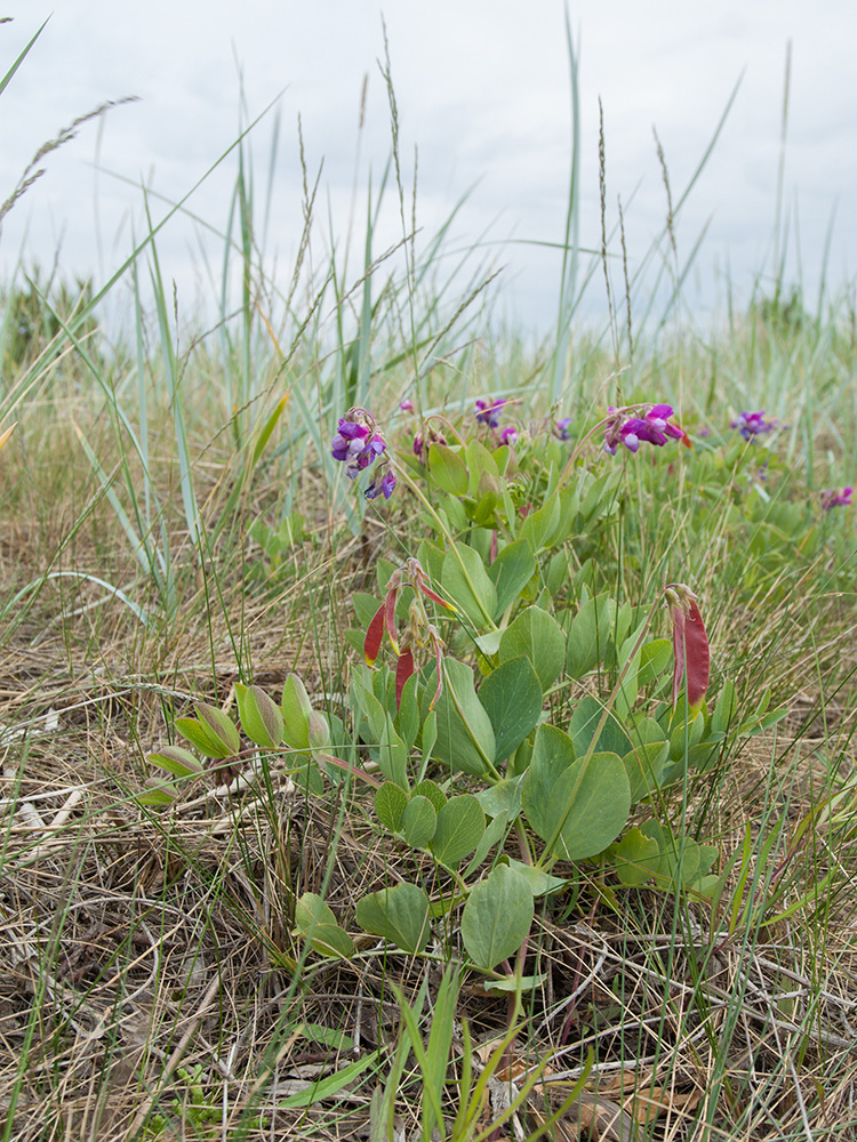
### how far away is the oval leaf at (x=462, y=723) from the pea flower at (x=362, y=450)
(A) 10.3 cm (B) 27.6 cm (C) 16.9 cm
(A)

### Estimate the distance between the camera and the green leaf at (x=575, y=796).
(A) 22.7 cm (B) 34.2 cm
(B)

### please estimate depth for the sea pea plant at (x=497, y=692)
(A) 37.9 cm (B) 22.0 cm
(A)

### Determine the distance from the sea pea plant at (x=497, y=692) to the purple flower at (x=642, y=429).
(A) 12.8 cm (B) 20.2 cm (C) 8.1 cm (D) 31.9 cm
(A)

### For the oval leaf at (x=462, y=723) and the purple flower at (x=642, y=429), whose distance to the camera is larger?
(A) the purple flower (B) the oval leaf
(A)

